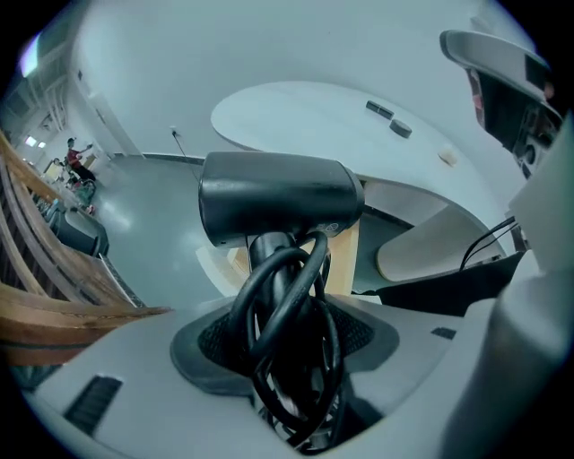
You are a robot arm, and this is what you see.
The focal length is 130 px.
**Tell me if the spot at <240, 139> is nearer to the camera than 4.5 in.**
no

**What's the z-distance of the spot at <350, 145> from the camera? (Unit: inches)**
Around 6.7 in.

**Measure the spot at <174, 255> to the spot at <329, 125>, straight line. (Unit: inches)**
49.6 in or so.

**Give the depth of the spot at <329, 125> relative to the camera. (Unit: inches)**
That's 7.6 in.

